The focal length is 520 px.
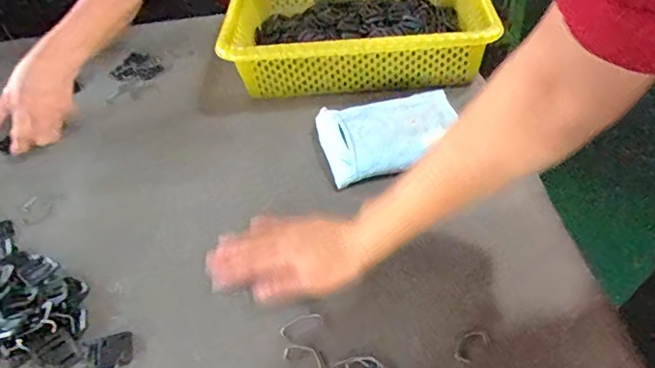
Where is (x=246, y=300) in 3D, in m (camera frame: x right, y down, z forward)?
(-0.072, 0.104, 0.471)

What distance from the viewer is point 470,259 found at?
48.8cm

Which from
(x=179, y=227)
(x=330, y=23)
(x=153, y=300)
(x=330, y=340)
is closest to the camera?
(x=330, y=340)

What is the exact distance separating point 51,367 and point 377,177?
346 millimetres

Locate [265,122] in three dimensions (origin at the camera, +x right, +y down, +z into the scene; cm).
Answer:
(-7.6, -7.8, 65.4)

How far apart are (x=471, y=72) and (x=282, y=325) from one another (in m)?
0.408

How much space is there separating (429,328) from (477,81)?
1.203ft

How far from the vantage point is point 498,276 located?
47.5cm

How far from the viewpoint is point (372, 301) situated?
0.460 m

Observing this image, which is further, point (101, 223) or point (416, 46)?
point (416, 46)

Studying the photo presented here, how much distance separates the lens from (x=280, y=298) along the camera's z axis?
465mm

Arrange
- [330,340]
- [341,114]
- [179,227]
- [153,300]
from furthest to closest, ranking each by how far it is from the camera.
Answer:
[341,114] → [179,227] → [153,300] → [330,340]

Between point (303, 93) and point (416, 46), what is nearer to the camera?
point (416, 46)

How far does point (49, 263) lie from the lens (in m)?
0.520

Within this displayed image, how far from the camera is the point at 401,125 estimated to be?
1.933 feet

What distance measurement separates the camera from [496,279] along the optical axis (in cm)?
47.3

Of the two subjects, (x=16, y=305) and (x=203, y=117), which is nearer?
(x=16, y=305)

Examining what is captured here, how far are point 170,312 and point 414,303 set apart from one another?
0.221 meters

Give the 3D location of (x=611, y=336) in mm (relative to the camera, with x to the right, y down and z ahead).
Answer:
(236, 127, 416)

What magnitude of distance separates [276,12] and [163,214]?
1.384ft

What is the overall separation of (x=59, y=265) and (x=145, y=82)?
318 mm

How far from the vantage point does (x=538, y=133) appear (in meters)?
0.365

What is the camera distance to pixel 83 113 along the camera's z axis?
0.688 metres
